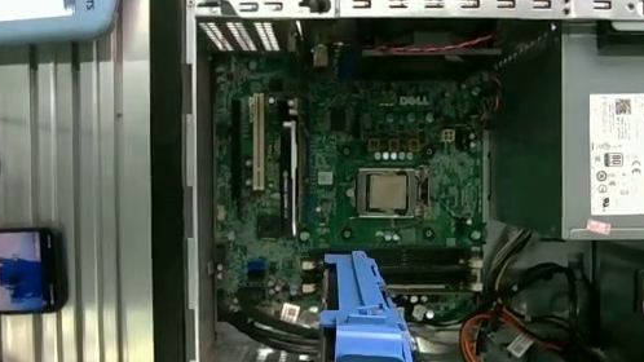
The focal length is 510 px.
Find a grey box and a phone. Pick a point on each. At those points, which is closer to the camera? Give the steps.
Grey box: pixel (545, 157), depth ~ 35.2 cm
Phone: pixel (4, 269), depth ~ 46.5 cm
Compare the depths: 35.2 < 46.5
Closer to the camera: grey box
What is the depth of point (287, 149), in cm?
39.3
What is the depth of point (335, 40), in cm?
41.5
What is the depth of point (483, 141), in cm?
47.1
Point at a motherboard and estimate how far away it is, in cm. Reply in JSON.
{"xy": [335, 162], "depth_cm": 46.3}
